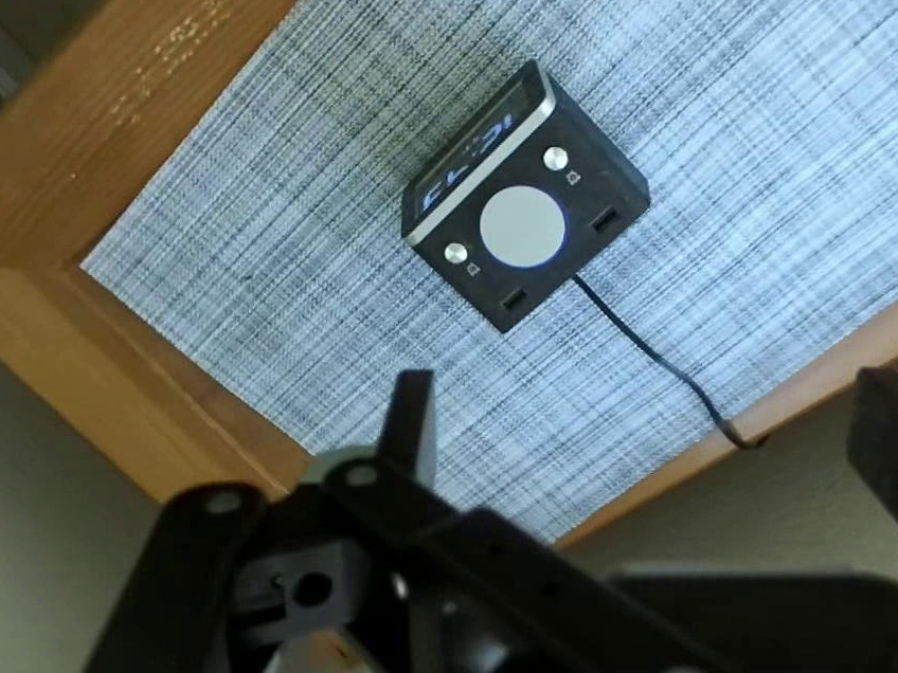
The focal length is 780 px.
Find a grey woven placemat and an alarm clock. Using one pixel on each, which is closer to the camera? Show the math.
Grey woven placemat: at (273, 207), depth ≈ 43.0 cm
Alarm clock: at (496, 230), depth ≈ 35.6 cm
Depths: 35.6 < 43.0
Closer to the camera: alarm clock
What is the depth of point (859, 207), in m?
0.41
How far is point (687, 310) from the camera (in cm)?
43.8
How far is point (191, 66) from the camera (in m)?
0.40
